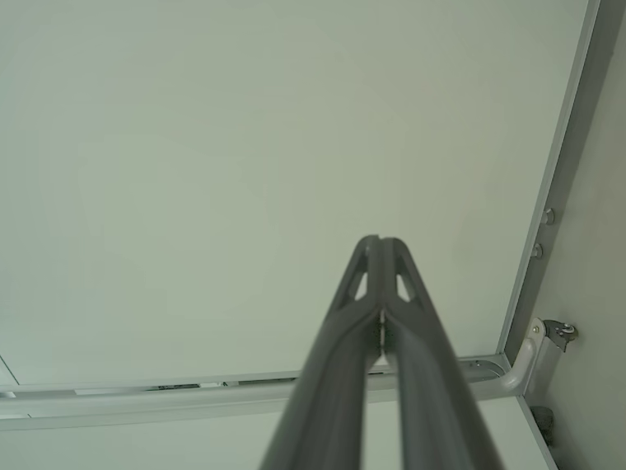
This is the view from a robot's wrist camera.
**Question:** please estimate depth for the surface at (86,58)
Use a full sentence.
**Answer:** The distance from the camera to the surface at (86,58) is 62.5 centimeters.

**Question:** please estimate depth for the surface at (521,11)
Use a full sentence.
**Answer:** The distance from the camera to the surface at (521,11) is 56.3 centimeters.

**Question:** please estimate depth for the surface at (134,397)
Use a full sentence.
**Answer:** The distance from the camera to the surface at (134,397) is 95.8 centimeters.

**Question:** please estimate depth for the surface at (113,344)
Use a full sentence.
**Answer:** The distance from the camera to the surface at (113,344) is 94.8 centimeters.

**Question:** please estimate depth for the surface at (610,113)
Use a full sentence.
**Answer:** The distance from the camera to the surface at (610,113) is 61.7 centimeters.

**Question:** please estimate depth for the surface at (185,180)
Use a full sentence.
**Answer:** The distance from the camera to the surface at (185,180) is 73.0 centimeters.

